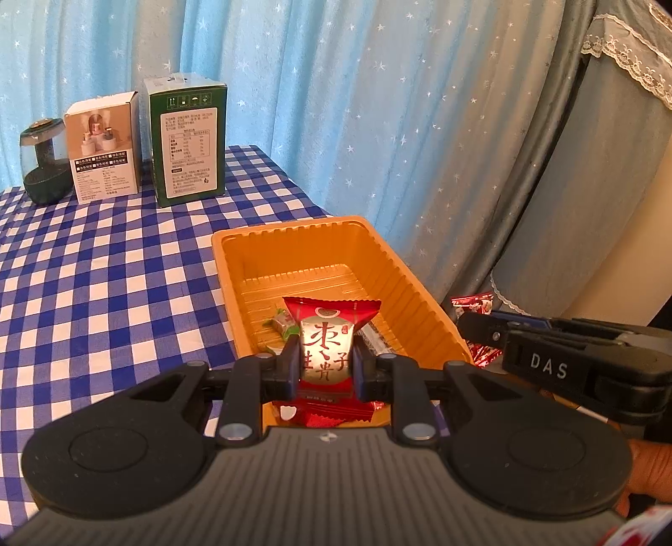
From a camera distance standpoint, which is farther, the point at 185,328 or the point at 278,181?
the point at 278,181

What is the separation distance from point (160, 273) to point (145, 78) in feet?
1.608

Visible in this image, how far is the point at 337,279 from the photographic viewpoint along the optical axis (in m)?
0.429

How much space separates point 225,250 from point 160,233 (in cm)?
15.5

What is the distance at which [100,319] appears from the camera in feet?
0.982

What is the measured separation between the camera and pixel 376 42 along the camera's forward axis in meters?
0.658

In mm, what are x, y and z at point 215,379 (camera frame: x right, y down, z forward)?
(-35, 35, 89)

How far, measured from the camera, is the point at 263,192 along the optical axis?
56.7 centimetres

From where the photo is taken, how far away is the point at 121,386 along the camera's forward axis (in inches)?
9.83

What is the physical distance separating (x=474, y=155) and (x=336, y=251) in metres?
0.834

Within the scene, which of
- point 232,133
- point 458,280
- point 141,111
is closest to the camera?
point 141,111

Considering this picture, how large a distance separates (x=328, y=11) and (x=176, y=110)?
20.08 inches

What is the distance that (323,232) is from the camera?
0.414 meters

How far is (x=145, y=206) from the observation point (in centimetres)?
48.0

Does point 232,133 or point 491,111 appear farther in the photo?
point 491,111

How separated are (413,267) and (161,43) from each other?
122.8 cm

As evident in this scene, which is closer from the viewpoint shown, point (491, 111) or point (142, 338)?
point (142, 338)

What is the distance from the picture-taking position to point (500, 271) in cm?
113.9

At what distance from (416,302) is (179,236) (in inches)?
13.66

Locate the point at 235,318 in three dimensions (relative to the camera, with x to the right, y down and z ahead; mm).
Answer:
(-83, 47, 272)

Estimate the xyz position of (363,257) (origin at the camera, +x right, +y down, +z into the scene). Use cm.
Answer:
(4.9, -1.2, 42.1)

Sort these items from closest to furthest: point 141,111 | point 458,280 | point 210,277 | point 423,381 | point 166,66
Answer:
point 423,381, point 210,277, point 141,111, point 166,66, point 458,280

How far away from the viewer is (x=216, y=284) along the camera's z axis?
38.3cm
